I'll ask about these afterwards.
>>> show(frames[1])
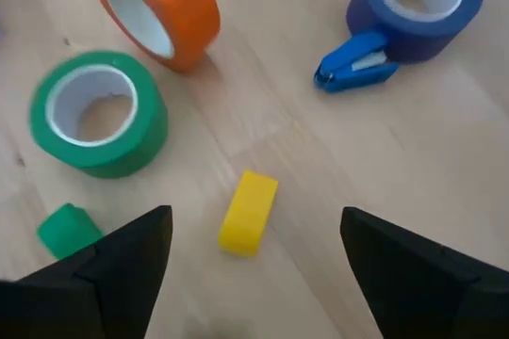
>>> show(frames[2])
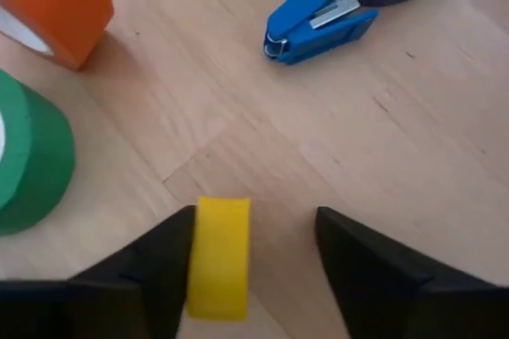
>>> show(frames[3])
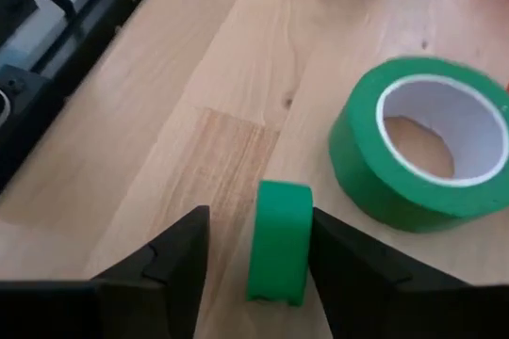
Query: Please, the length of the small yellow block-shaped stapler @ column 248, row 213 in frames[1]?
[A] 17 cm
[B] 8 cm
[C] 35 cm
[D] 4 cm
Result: D
